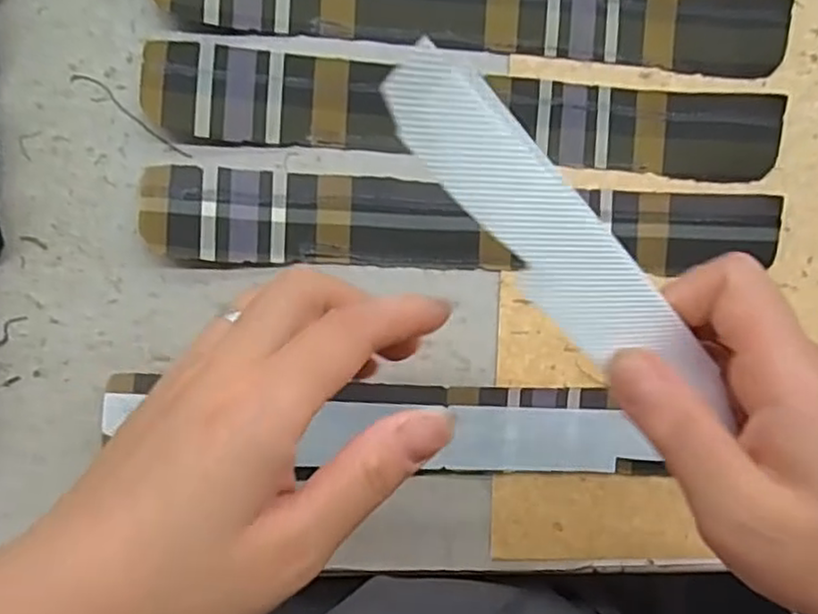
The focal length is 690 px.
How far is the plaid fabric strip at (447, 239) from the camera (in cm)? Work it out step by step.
Edges: (138, 214), (777, 247)
Physical size ≈ 26.4 cm
Size in pixels = √((777 − 138)² + (247 − 214)²) = 640 px
Distance from the camera = focal length × physical size / size in pixels = 690 × 26.4 / 640 = 28.5 cm
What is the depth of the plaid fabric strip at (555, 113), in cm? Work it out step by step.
Edges: (142, 88), (781, 135)
Physical size ≈ 26.3 cm
Size in pixels = √((781 − 142)² + (135 − 88)²) = 641 px
Distance from the camera = focal length × physical size / size in pixels = 690 × 26.3 / 641 = 28.3 cm
